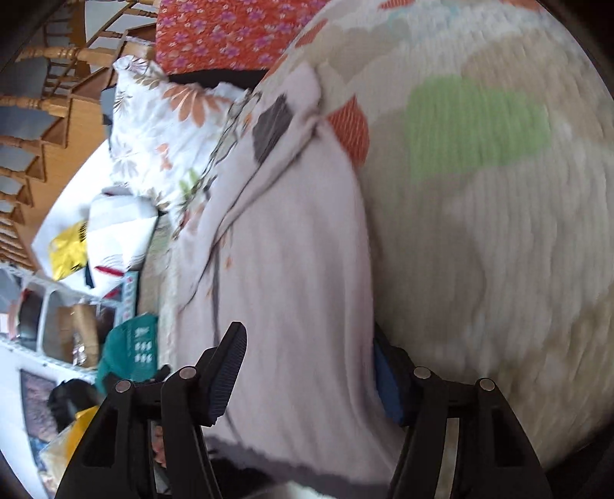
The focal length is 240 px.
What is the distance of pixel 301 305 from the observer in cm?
15.6

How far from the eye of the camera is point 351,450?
0.10 metres

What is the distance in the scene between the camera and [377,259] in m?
0.12

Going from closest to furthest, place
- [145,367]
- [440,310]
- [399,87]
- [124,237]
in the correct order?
[440,310] → [399,87] → [145,367] → [124,237]

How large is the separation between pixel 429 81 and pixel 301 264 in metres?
0.17

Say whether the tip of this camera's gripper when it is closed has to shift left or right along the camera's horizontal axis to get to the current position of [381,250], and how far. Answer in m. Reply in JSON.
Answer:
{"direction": "right", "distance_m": 0.040}

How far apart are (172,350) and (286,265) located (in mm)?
440

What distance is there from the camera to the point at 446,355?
83 mm

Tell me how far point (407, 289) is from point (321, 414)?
91mm

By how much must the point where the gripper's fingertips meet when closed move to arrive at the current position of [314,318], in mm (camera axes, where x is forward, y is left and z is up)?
(17, -6, 2)

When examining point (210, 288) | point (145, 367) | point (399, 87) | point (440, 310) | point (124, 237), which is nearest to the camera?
point (440, 310)

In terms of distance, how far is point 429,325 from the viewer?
9.2 centimetres

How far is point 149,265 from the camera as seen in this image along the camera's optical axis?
78.3 centimetres

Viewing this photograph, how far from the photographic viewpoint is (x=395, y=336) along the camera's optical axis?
10.5 cm

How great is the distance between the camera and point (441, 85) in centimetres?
10.1

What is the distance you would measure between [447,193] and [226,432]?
0.985 feet

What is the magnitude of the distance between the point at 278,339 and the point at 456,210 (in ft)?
0.47

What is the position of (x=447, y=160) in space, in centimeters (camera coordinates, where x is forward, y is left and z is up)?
(9.6, -7.4, 5.3)

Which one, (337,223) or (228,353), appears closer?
(228,353)

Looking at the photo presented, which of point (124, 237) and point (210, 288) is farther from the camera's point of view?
point (124, 237)

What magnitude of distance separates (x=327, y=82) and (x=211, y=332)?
1.092 feet

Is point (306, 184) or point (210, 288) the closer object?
point (306, 184)

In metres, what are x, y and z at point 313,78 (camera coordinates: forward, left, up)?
(0.211, -0.012, 0.215)

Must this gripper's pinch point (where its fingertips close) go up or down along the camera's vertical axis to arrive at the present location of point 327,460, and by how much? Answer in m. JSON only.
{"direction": "down", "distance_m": 0.087}

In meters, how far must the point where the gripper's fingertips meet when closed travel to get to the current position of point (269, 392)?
0.08

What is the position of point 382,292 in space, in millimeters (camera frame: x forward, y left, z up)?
(115, -40, -14)

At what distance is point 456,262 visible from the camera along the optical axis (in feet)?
0.28
